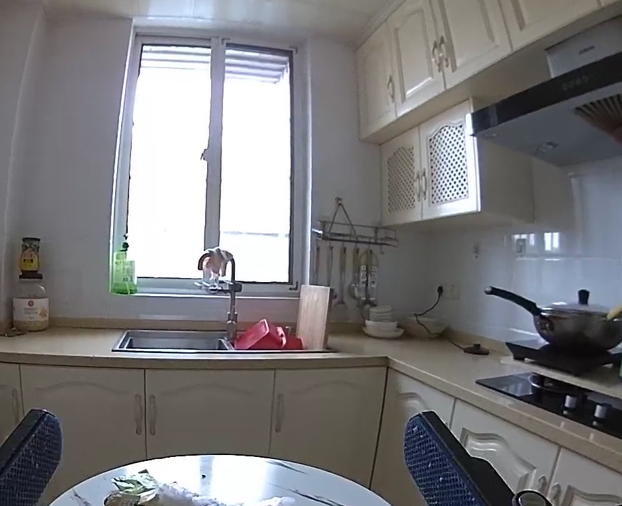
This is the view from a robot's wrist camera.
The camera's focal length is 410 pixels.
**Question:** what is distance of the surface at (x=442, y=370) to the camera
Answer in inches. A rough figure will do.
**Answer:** Approx. 49 inches.

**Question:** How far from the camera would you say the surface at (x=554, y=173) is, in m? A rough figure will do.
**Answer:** Approx. 1.34 metres.

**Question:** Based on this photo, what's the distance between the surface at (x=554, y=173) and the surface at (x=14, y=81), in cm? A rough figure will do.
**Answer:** Approx. 225 centimetres.

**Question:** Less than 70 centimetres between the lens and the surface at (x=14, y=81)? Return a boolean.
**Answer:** False

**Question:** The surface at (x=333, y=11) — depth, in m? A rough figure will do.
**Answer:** Approx. 1.83 metres.

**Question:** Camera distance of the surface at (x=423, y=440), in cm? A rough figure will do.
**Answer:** Approx. 10 centimetres.

